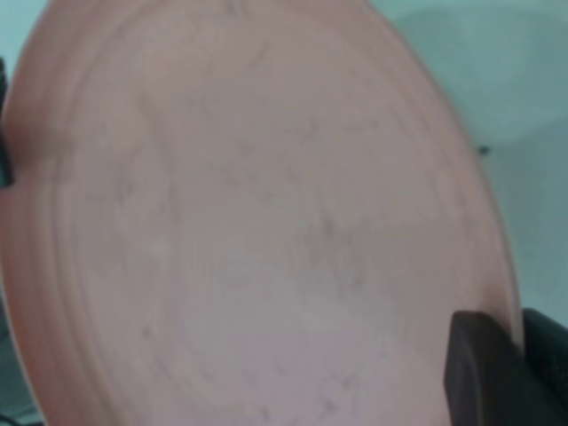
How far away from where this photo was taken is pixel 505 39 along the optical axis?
0.733ft

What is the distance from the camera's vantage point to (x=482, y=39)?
0.230 m

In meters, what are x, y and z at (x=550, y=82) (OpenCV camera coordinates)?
(0.105, -0.052, 0.212)

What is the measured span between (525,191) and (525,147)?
0.058ft

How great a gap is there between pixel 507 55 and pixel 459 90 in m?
0.024

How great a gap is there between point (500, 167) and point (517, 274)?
0.045m

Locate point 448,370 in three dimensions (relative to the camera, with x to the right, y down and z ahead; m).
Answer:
(0.037, 0.033, 0.118)

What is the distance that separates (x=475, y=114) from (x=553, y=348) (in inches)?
5.82

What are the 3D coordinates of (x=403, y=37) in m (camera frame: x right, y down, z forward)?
(0.055, -0.080, 0.242)

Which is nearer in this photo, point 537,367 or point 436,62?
point 537,367

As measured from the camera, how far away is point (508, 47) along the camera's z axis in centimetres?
22.3

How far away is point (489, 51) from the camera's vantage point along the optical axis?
0.228 metres

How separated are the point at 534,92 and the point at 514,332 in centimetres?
13.2

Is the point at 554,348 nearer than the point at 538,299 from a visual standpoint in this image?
Yes

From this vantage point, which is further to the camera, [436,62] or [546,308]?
[436,62]

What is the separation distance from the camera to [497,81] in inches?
8.94

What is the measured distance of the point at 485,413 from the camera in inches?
3.37

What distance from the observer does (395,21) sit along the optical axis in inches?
10.31

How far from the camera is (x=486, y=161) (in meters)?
0.232

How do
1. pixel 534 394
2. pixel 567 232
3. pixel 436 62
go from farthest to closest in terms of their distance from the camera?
pixel 436 62 > pixel 567 232 > pixel 534 394

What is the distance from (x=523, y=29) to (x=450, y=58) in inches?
1.27

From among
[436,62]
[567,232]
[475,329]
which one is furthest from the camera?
[436,62]

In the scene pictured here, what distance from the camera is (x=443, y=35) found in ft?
0.798
